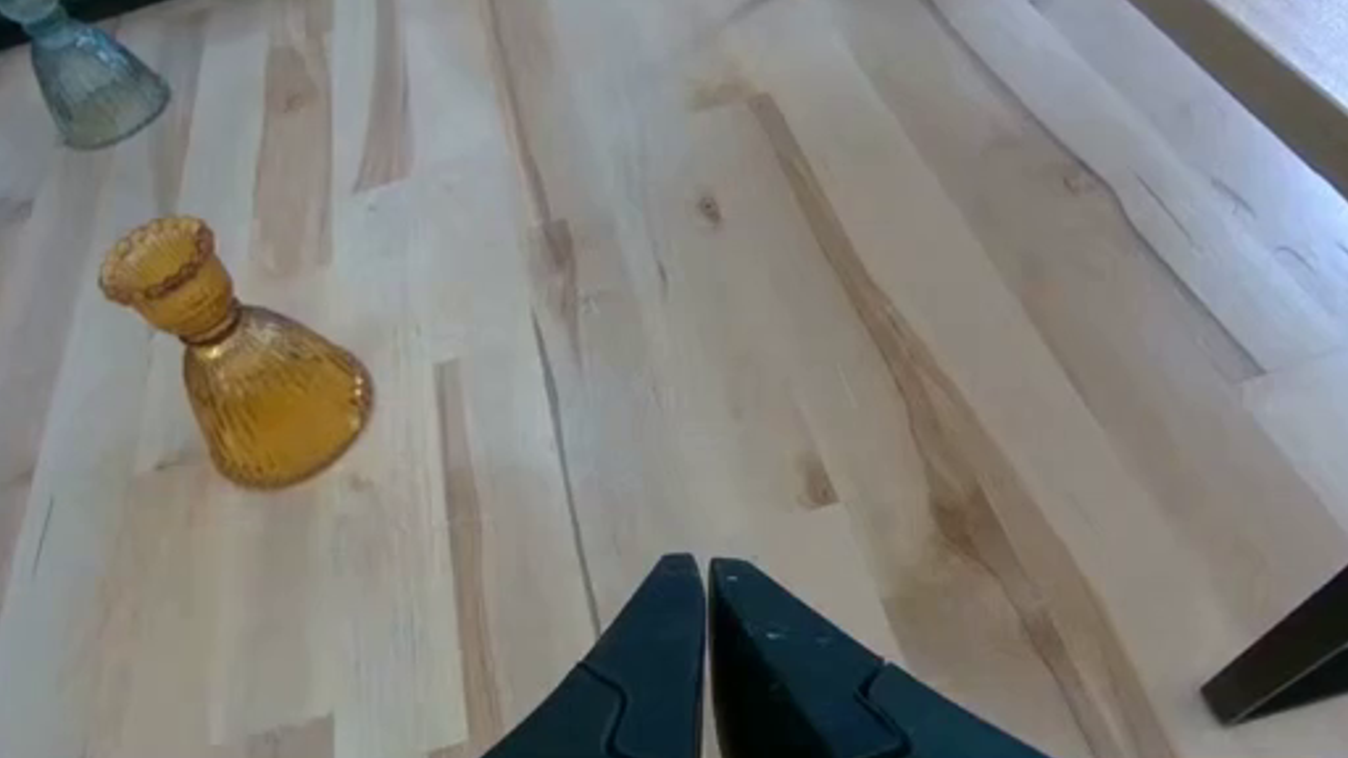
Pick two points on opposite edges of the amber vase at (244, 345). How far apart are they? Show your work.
Physical size: about 10.1 cm
Opposite edges: (162, 218), (323, 468)
Size in the image = sqrt((323 - 162)^2 + (468 - 218)^2) = 297 px
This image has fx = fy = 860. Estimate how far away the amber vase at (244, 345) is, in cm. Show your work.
Distance = focal length * physical size / size in the image = 860 * 10.1 / 297 = 29.2 cm
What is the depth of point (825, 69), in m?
0.41
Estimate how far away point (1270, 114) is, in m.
0.15
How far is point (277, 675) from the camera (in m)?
0.28
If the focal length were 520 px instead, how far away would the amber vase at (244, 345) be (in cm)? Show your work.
Distance = focal length * physical size / size in the image = 520 * 10.1 / 297 = 17.7 cm
